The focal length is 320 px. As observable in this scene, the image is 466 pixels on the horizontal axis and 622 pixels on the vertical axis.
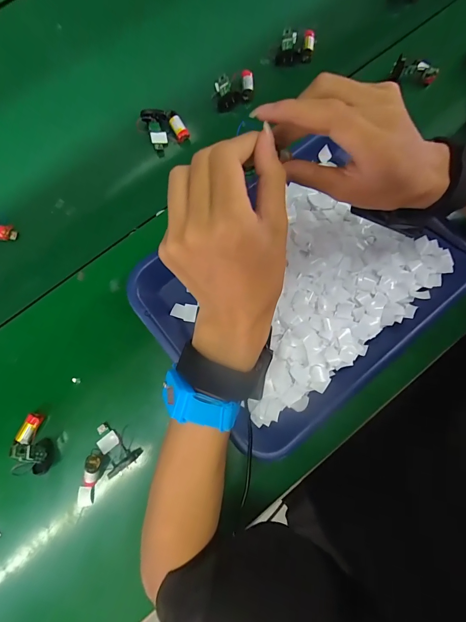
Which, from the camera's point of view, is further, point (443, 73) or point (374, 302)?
point (443, 73)

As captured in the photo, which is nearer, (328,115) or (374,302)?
(328,115)

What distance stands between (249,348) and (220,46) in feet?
2.04

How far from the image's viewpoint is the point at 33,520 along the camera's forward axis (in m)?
0.36

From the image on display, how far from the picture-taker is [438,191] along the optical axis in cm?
25.0

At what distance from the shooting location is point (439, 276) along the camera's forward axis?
0.38m

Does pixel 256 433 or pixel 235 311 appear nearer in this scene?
pixel 235 311

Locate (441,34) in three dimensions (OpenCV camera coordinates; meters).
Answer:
(0.338, -0.448, 0.495)

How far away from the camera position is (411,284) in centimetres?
37.8

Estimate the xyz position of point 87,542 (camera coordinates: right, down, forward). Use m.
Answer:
(-0.161, 0.253, 0.368)

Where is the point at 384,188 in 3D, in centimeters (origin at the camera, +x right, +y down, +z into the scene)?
(10.7, -8.7, 22.4)

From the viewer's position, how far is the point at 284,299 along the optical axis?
0.37 metres

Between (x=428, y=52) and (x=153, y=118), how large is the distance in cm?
48.5

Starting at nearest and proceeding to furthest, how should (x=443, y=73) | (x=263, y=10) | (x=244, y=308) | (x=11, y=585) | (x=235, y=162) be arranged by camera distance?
(x=235, y=162) → (x=244, y=308) → (x=11, y=585) → (x=443, y=73) → (x=263, y=10)

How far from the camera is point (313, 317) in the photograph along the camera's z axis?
0.37 m

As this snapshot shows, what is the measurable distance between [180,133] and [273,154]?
0.26 m

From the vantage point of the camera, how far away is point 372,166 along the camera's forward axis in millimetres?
200

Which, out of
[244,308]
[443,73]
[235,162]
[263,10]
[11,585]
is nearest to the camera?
[235,162]

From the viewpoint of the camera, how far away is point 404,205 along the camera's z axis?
0.845ft

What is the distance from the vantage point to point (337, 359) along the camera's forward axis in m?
0.36

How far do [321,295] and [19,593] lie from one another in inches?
17.45

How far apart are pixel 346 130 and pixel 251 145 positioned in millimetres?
58

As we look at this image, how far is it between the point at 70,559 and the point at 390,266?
48.1 cm
